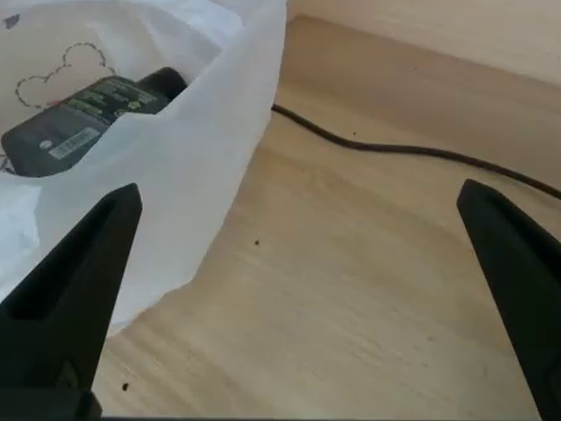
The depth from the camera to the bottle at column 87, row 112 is 26.9 centimetres.
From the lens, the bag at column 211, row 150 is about 18.6 centimetres away.
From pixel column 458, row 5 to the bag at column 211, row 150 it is 31.7 centimetres.
